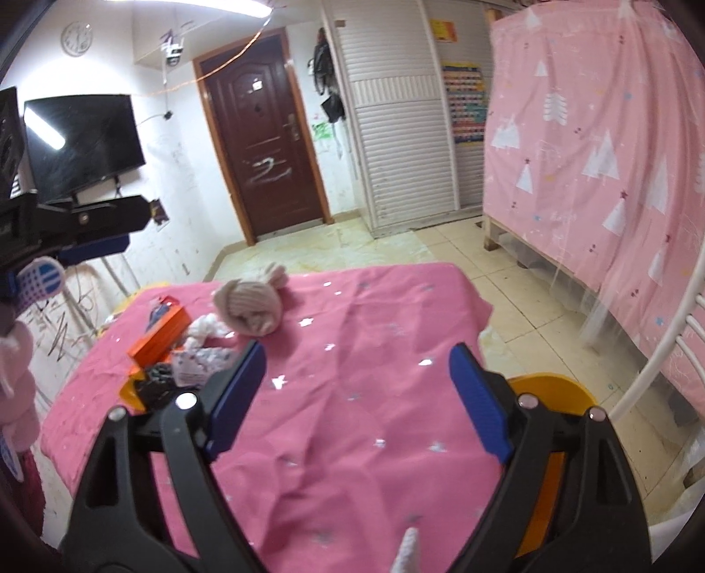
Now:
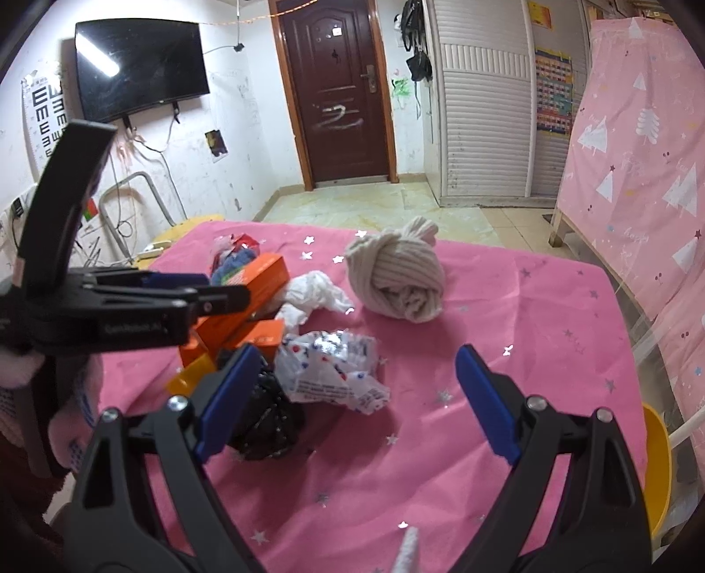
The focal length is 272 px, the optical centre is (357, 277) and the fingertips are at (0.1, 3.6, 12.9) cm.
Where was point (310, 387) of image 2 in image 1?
[186, 376]
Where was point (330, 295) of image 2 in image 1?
[214, 327]
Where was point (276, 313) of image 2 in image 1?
[183, 344]
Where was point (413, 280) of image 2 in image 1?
[250, 307]
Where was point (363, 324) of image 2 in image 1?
[237, 343]
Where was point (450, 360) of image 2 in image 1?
[285, 358]
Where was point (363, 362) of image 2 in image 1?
[224, 363]
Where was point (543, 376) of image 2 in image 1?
[356, 363]
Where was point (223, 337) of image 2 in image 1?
[152, 361]
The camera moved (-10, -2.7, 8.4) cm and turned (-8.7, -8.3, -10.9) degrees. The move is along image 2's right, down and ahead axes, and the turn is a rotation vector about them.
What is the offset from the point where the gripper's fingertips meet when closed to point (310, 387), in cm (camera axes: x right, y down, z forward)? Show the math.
Same point in image 1: (186, 376)
Lens distortion: too large to triangulate
Depth ≈ 12.4 cm
Right of the camera ≈ -2.3 cm
Down from the camera ≈ 5.3 cm
From the fingertips = (right, down, depth) - fingertips = (-2.3, 5.3, 12.4) - (0.1, 3.6, 12.9) = (-2.4, 1.7, -0.5) cm
Would closing now pinch that exact spot? maybe
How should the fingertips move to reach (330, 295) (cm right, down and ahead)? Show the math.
Same point in image 1: (214, 327)
Lens distortion: too large to triangulate
Depth ≈ 20.3 cm
Right of the camera = (x - centre x) · depth / focal length = (330 - 357) · 20.3 / 272 = -2.0 cm
Down from the camera = (y - centre y) · depth / focal length = (295 - 277) · 20.3 / 272 = 1.3 cm
From the fingertips = (right, down, depth) - fingertips = (-2.0, 1.3, 20.3) - (0.1, 3.6, 12.9) = (-2.1, -2.3, 7.4) cm
Would closing now pinch that exact spot? no
